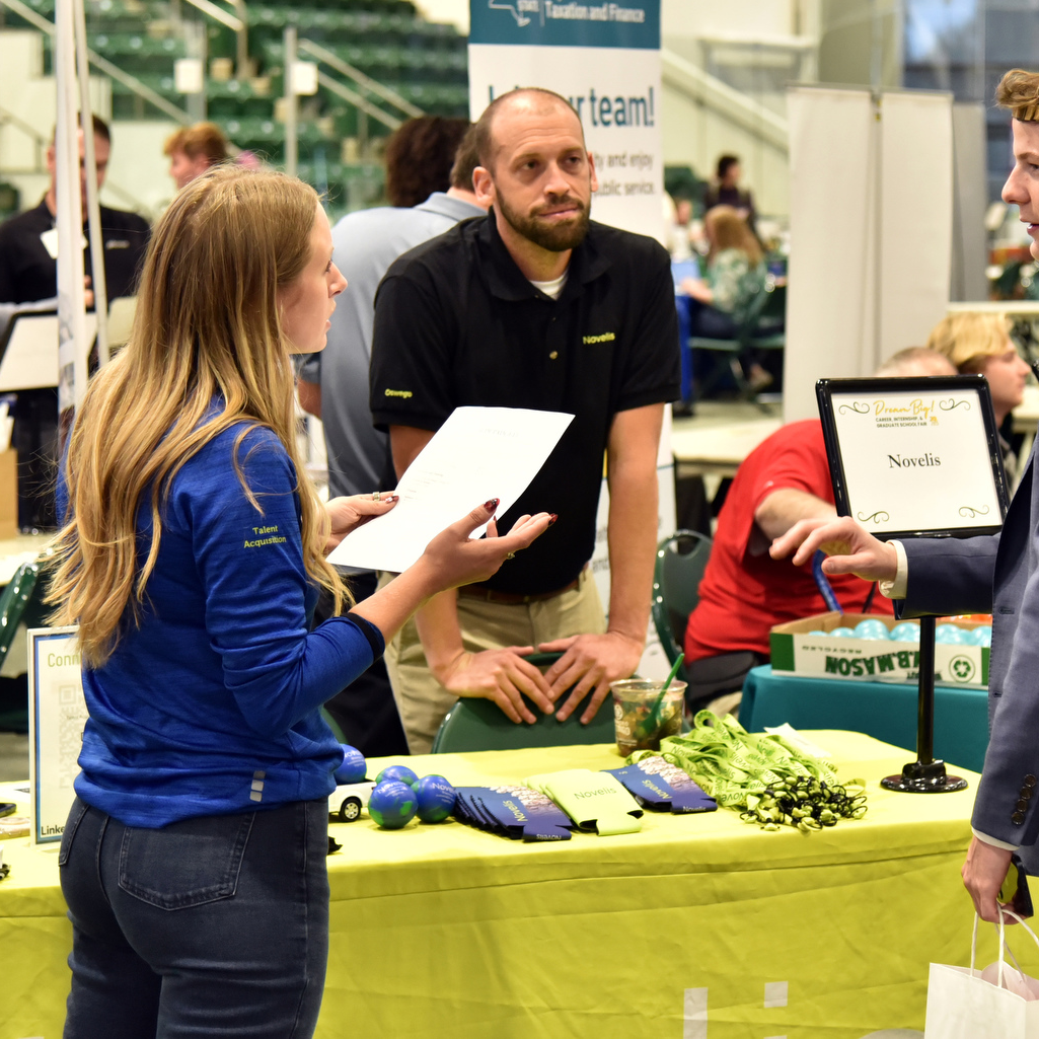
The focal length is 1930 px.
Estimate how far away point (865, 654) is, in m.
3.277
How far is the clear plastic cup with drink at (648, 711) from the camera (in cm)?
278.1
